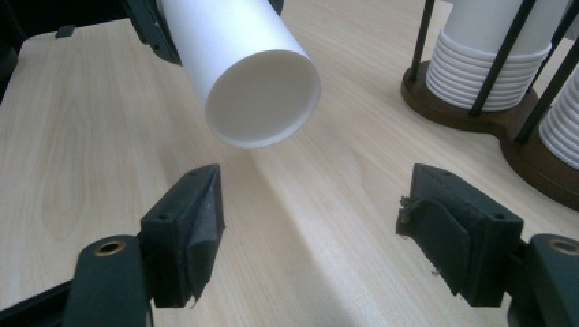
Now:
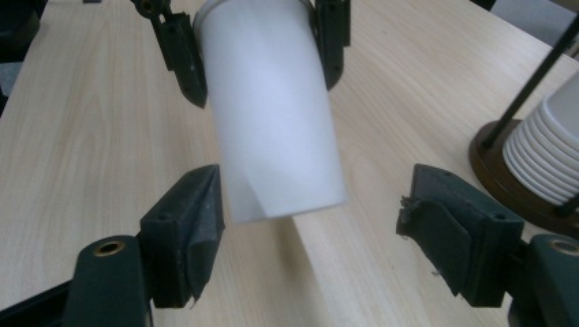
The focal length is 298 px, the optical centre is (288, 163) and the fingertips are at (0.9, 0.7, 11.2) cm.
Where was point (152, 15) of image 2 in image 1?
out of view
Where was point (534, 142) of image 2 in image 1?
[442, 62]
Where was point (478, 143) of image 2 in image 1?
[405, 80]
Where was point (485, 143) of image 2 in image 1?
[411, 79]
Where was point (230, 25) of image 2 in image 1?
out of view
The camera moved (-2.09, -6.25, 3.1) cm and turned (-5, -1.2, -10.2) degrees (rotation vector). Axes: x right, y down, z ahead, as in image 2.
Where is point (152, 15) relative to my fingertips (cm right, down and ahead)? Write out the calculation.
Same point in image 1: out of view, so can't triangulate
Depth by eye: about 12.1 cm
Right of the camera = (x - centre x) * depth / focal length = (152 - 288) * 12.1 / 298 = -5.5 cm
Down from the camera = (y - centre y) * depth / focal length = (15 - 163) * 12.1 / 298 = -6.0 cm
Offset = (right, down, depth) - fingertips = (-5.5, -6.0, 12.1) - (0.9, 0.7, 11.2) = (-6.4, -6.7, 0.9) cm
Between the fingers? no
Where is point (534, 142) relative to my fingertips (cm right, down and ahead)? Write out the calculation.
Same point in image 1: (442, 62)
Lens distortion: small
With the camera's turn undone = (442, 62) rotated by (5, 1.2, 10.2) degrees = (473, 62)
Parallax in y = 62 - 142 = -80 px
Pixels from centre = 62 - 163 = -101 px
Depth = (focal length * move down - pixels from centre * move ahead) / parallax = (298 * (-6.25) - (-101) * 3.1) / (-80) = (-1862.5 - (-313.1)) / (-80) = -1549.4 / (-80) = 19.4 cm
Right of the camera: about 16.2 cm
Down from the camera: about -1.4 cm
Offset = (right, down, depth) - fingertips = (16.2, -1.4, 19.4) - (0.9, 0.7, 11.2) = (15.3, -2.1, 8.2) cm
Between the fingers? no
